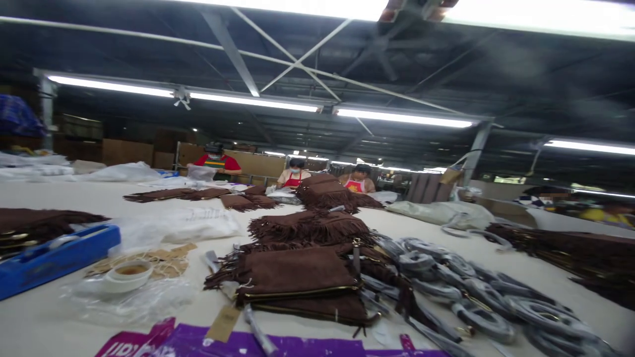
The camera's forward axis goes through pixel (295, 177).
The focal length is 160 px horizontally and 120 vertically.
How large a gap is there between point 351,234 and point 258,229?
1.329ft

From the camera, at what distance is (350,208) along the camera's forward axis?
116.5 cm

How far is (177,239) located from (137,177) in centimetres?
132.4

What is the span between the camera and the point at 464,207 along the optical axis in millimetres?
1335

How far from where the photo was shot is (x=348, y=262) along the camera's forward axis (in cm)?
48.1

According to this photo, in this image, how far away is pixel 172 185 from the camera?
1.327 metres

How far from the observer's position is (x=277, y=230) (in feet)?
2.177

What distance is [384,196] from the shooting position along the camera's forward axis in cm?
172.0

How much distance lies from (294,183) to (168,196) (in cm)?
135.1

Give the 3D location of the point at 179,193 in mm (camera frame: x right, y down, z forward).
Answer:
(-841, 156, 1136)

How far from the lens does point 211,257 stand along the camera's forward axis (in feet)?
1.571

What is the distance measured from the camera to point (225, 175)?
6.991ft

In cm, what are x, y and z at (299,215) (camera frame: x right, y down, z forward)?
(2.5, 25.5, 77.6)

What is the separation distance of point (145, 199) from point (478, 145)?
2.595 m

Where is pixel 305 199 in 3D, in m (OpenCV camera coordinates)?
(0.079, 0.231, 1.213)

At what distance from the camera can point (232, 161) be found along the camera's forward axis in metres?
2.099

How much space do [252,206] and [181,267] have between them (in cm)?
60.0

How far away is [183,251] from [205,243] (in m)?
0.065
